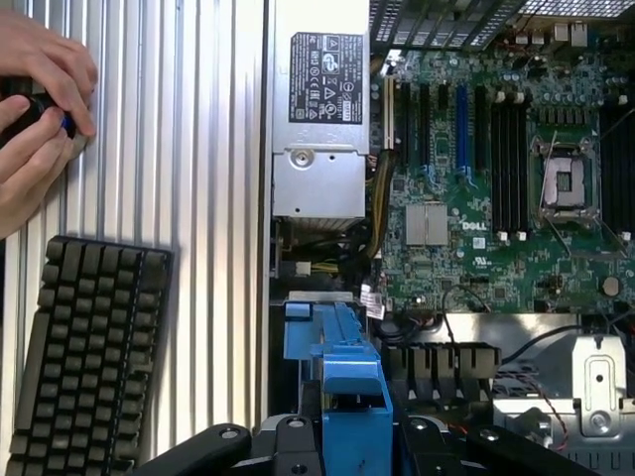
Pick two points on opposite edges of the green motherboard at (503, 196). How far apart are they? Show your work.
Physical span ≈ 28.4 cm
Endpoints: (502, 49), (505, 311)
Span in pixels = √((505 - 502)² + (311 - 49)²) = 262 px
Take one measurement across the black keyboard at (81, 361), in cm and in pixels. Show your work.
Physical span ≈ 11.7 cm
Endpoints: (28, 352), (151, 375)
Span in pixels = √((151 - 28)² + (375 - 352)²) = 125 px
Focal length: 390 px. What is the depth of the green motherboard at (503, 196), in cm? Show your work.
Distance from the camera = focal length × physical span / span in pixels = 390 × 28.4 / 262 = 42.3 cm
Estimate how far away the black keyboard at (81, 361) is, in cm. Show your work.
Distance from the camera = focal length × physical span / span in pixels = 390 × 11.7 / 125 = 36.5 cm
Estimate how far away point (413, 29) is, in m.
0.387
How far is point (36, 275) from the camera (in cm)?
40.8
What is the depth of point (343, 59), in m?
0.266
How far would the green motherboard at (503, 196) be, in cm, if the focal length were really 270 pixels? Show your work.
Distance from the camera = focal length × physical span / span in pixels = 270 × 28.4 / 262 = 29.3 cm
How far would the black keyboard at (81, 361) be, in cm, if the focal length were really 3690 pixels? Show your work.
Distance from the camera = focal length × physical span / span in pixels = 3690 × 11.7 / 125 = 345.4 cm
